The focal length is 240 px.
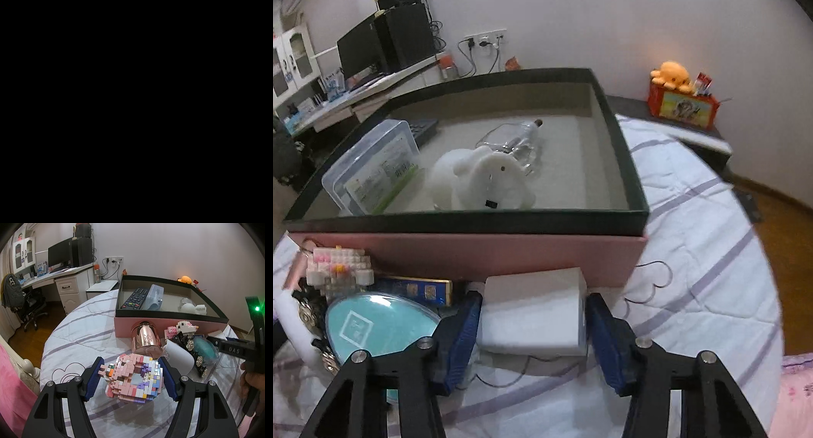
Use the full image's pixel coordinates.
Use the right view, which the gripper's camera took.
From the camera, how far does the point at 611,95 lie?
43.98 inches

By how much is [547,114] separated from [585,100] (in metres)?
0.048

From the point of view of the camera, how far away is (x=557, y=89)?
0.836 feet

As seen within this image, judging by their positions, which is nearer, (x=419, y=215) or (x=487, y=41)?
(x=419, y=215)

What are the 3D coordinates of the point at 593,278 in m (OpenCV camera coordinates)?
(0.027, 0.031, 0.119)

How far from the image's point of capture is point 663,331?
105mm

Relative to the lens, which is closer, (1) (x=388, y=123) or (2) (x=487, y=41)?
(1) (x=388, y=123)

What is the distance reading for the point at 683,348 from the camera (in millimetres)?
96

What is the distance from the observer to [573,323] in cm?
9.3

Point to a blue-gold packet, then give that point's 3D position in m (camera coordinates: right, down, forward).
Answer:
(419, 291), at (-0.070, 0.040, 0.116)

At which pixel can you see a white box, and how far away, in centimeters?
(537,294), 10.5 centimeters

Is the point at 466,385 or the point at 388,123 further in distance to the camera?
the point at 388,123

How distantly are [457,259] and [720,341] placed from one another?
0.156 metres

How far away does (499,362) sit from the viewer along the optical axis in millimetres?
102

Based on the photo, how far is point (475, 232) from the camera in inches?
3.86

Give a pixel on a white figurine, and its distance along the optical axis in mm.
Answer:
[480,179], 117 mm

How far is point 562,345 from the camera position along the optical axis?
0.290 feet

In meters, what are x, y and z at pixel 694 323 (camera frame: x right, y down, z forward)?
(0.087, 0.057, 0.104)

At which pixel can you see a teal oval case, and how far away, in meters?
(380, 325), 0.090 meters

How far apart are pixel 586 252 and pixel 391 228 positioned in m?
0.095

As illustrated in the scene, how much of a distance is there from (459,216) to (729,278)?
0.545 ft

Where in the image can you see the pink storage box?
(460,253)
